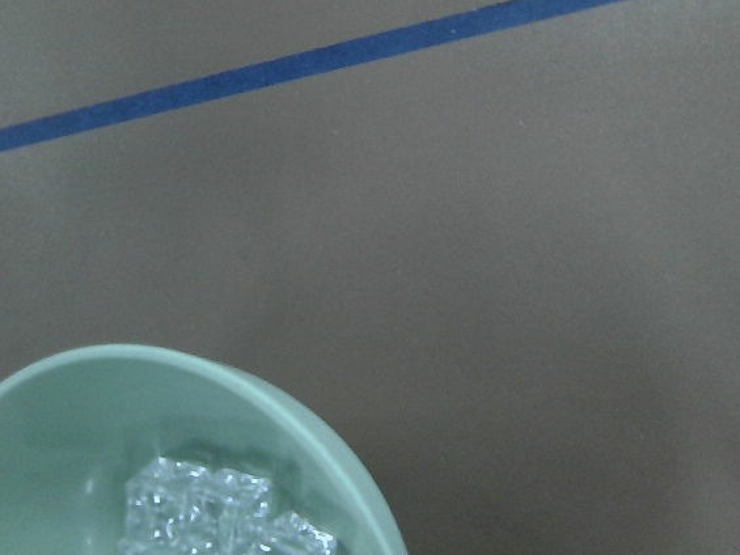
the spot at (166, 3) depth: 238 mm
sensor-to-spot at (404, 115) distance: 213 mm
depth at the spot at (696, 7): 200 mm
distance the spot at (75, 16) to the spot at (166, 3): 41 mm
the spot at (326, 394) depth: 204 mm
3D distance between the spot at (147, 172) and the spot at (696, 7): 200 mm
